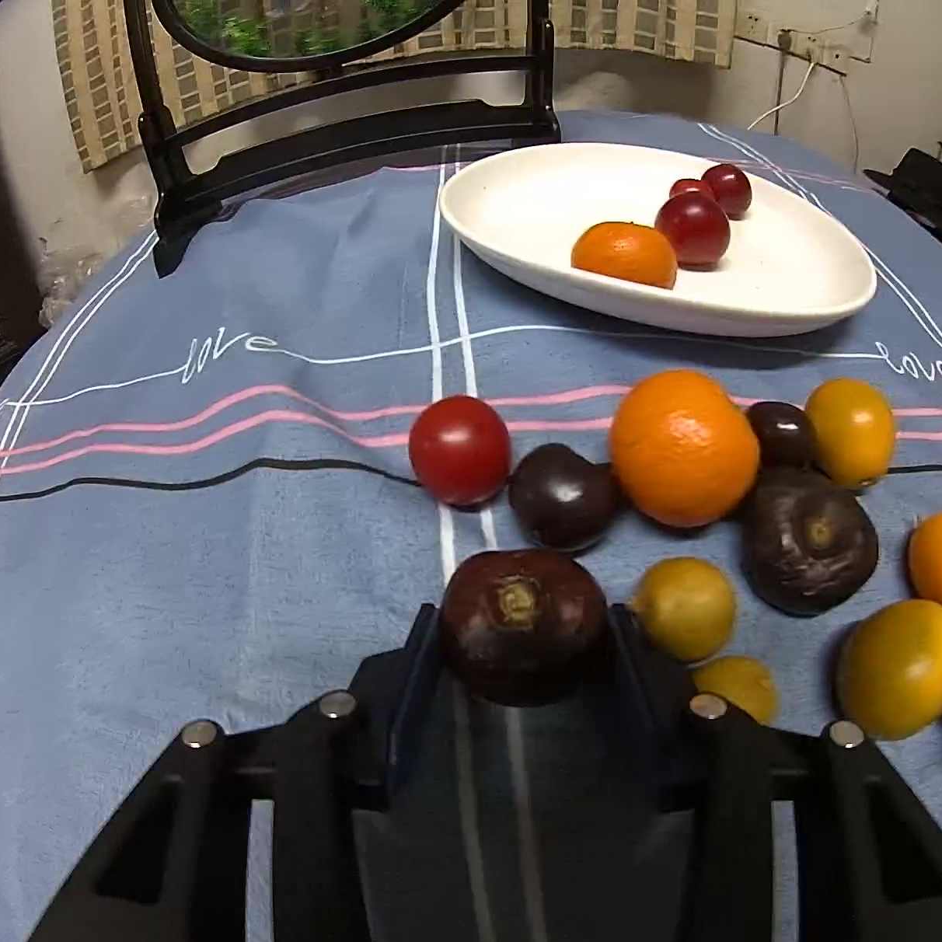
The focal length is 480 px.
Can you see the dark purple fruit? (Y/N)
Answer: Y
Give the pixel coordinates of the blue tablecloth.
Answer: (x=209, y=544)
Can you see a white dish? (Y/N)
Answer: Y
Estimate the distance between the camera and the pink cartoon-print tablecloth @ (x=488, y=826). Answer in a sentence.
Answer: No pink cartoon-print tablecloth in view, so I can't say.
Where in the image do you see a small yellow fruit, and how far from the camera (in centimetres)?
Answer: (x=685, y=609), 10.8cm
